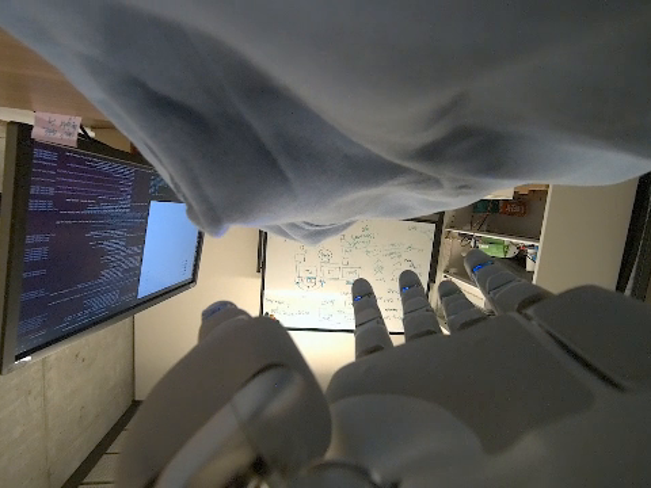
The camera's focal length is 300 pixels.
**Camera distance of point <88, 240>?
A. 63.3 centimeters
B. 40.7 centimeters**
A

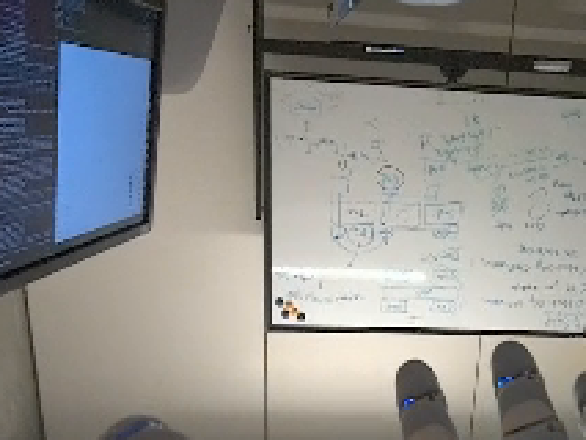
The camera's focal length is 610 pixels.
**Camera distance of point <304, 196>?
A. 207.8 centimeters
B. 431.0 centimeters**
A

